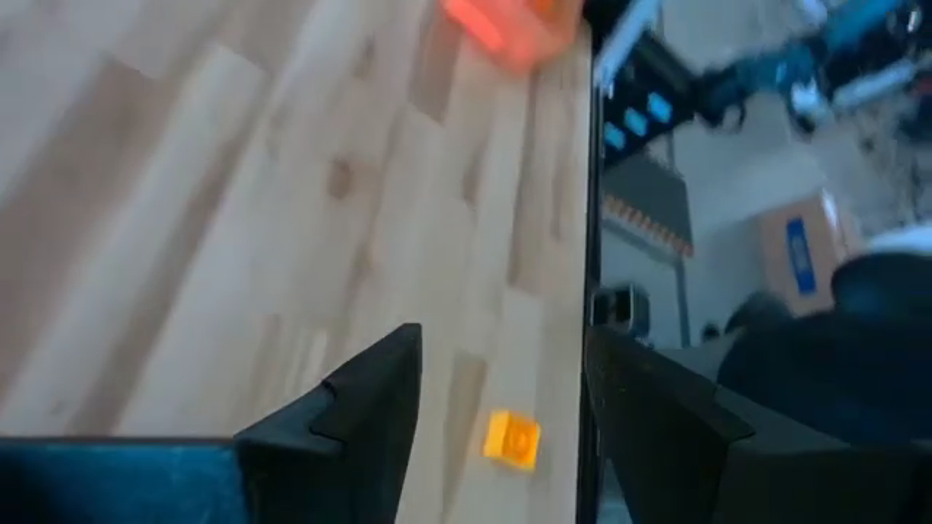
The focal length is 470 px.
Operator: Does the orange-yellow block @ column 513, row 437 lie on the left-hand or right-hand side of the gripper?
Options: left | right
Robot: right
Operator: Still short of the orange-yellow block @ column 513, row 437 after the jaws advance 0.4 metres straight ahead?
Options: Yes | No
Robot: No
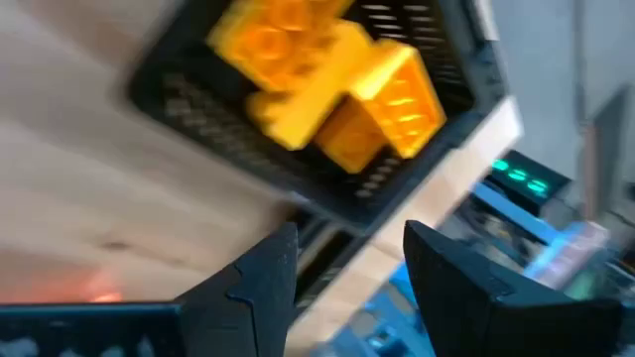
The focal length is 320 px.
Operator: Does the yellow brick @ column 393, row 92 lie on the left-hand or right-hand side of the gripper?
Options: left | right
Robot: right
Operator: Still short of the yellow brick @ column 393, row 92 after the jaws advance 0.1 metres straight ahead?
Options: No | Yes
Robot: No
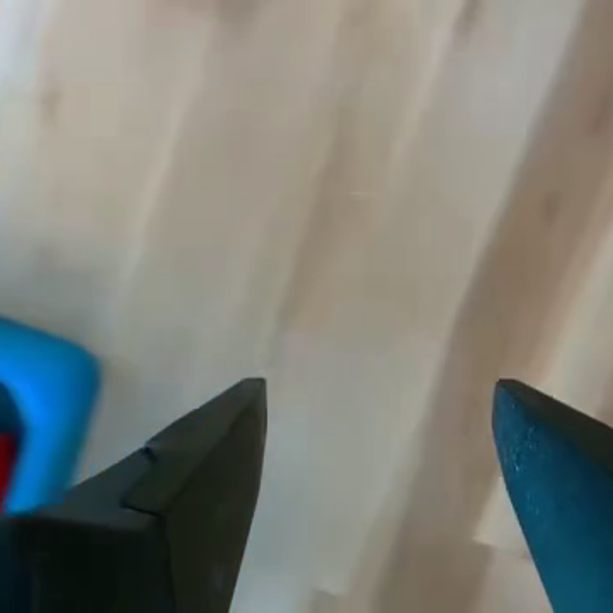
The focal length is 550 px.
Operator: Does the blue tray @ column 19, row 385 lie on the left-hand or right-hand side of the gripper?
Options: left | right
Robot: left
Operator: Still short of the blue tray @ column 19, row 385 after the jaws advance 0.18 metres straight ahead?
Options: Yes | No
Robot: No
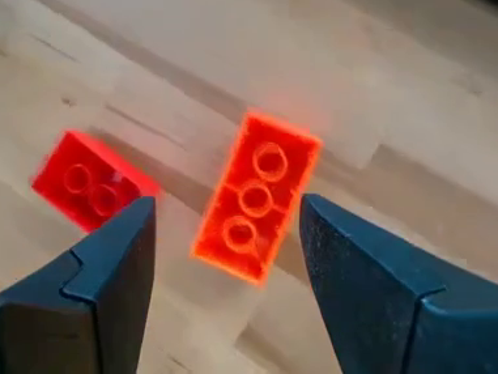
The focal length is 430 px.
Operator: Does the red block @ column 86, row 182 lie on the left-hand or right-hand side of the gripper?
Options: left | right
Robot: left
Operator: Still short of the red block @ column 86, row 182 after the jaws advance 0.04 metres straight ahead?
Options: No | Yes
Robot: Yes
